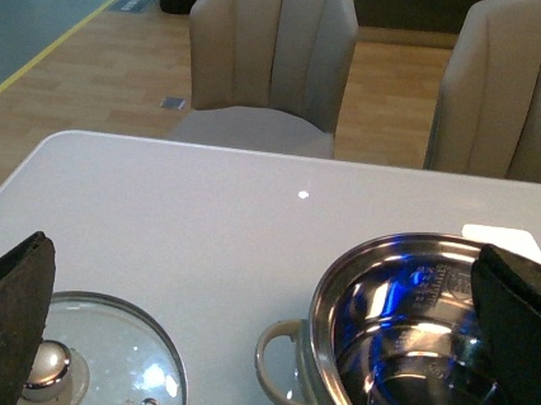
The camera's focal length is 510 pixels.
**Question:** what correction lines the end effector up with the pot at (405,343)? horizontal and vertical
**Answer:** 15.5 centimetres right, 29.0 centimetres down

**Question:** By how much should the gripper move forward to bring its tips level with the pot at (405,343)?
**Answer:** Roughly 21.2 centimetres

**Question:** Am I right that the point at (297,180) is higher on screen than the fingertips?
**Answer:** Yes

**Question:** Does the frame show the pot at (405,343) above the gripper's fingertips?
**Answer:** No

